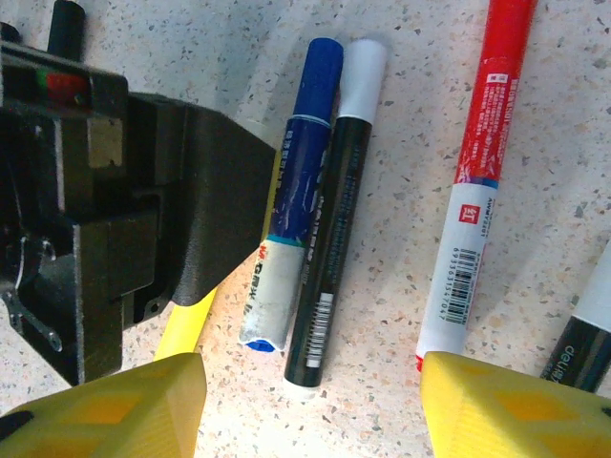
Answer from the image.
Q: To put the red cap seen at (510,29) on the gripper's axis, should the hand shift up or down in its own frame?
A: Go up.
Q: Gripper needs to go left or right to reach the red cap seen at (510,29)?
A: Right, I think.
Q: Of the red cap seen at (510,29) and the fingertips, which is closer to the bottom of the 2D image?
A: The fingertips are closer to the bottom edge than the red cap seen at (510,29).
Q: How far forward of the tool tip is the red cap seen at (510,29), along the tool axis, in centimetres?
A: Close to 7.9 centimetres.
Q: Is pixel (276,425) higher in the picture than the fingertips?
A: No.
